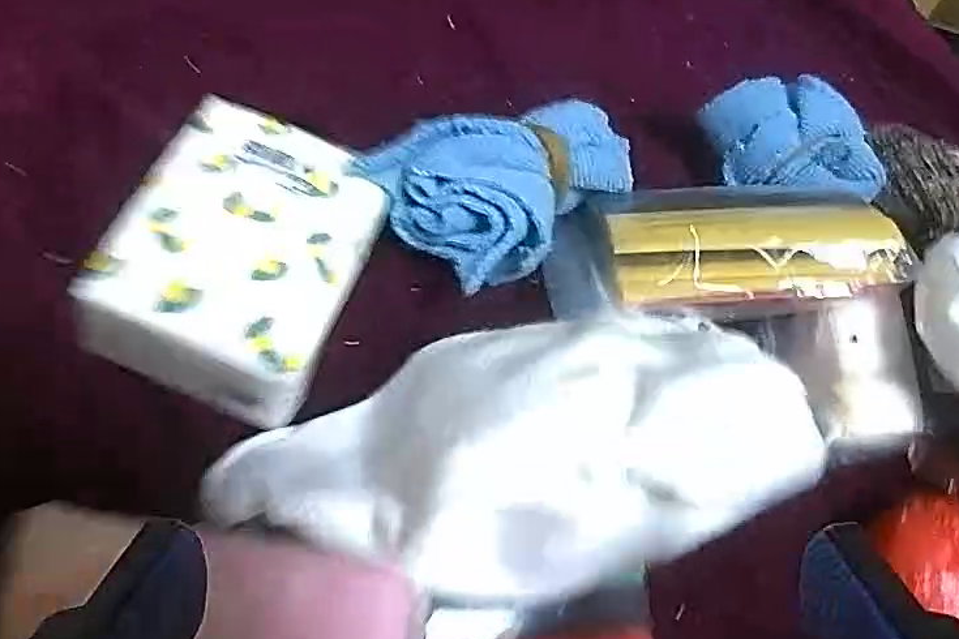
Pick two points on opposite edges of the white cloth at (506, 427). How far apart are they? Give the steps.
Actual span: about 5.6 cm
Edges: (492, 332), (532, 599)
Span in the image = sqrt((532 - 492)^2 + (599 - 332)^2) = 270 px
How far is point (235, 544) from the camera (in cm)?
13.4
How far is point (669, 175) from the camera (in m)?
0.276
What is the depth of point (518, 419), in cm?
15.1
